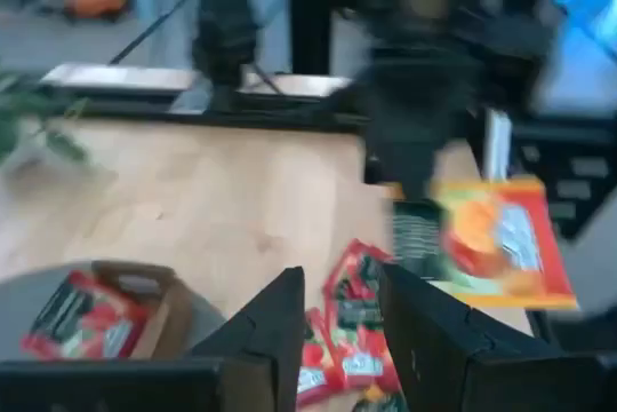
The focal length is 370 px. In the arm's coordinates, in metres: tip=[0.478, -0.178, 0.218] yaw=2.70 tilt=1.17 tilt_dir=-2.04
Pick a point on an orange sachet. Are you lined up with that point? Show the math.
Orange sachet: pixel (502, 242)
Spot straight below the gripper: below the picture
Gap right in the picture ~ 0.081 m
Gap up in the picture ~ 0.046 m
Picture right, in the arm's axes = (cos(yaw), sin(yaw)) = (cos(2.70), sin(2.70)) = (-0.904, 0.427)
Picture up, in the arm's axes = (-sin(yaw), cos(yaw)) = (-0.427, -0.904)
Move = gap right * picture right + gap up * picture up = 0.081 * (-0.904, 0.427) + 0.046 * (-0.427, -0.904) = (-0.093, -0.007) m
Goal = tip + move = (0.478, -0.178) + (-0.093, -0.007) = (0.385, -0.185) m
Length of the move = sqrt((-0.093)**2 + (-0.007)**2) = 0.093 m
Lined up (within 0.02 m)? 0.093 >= 0.02, so no
